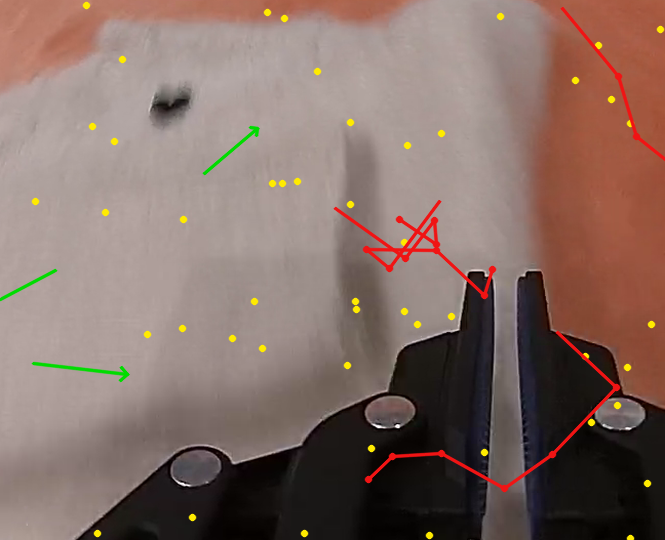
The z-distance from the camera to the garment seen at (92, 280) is 0.24 m.
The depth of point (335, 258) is 0.20 m.
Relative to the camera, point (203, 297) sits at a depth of 0.21 m.
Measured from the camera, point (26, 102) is 0.32 m away.
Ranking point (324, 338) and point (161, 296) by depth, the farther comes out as point (161, 296).
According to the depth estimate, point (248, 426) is 0.18 m from the camera.
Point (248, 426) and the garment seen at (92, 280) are 0.10 m apart.
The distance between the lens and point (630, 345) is 0.16 m.
